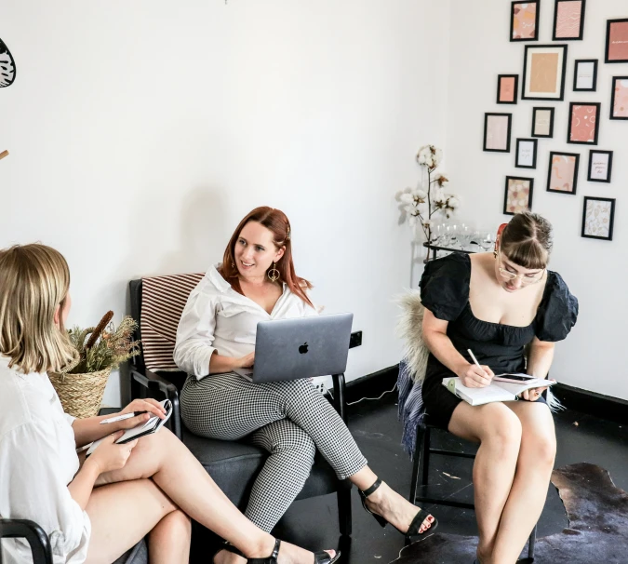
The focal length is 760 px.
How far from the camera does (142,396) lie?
269 centimetres

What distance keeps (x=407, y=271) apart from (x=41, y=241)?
6.80 feet

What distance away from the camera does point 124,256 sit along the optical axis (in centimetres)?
271

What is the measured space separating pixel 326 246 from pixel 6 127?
1556 millimetres

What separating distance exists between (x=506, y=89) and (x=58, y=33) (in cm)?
222

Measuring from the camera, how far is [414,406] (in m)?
2.69

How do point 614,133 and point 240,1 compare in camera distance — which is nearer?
point 240,1

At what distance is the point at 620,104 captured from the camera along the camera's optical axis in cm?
338

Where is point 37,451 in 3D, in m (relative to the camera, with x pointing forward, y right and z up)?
(1.51, -0.55, -0.34)

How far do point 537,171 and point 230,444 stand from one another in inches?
85.1

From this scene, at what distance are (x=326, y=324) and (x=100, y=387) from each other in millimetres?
723

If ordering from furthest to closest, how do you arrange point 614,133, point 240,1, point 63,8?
point 614,133 → point 240,1 → point 63,8

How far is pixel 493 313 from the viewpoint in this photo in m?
2.61

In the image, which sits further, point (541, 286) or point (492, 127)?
point (492, 127)

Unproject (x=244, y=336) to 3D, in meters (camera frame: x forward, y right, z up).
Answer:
(2.65, -0.24, -0.19)

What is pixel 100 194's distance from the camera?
8.52ft

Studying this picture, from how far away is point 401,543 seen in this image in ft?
8.45

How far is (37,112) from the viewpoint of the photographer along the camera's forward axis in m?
2.39

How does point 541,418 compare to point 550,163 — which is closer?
point 541,418

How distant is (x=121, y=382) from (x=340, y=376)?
802mm

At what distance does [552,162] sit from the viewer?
3.65m

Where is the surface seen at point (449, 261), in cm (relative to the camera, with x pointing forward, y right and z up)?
(266, 47, 7)

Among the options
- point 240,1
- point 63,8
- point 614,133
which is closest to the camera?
point 63,8
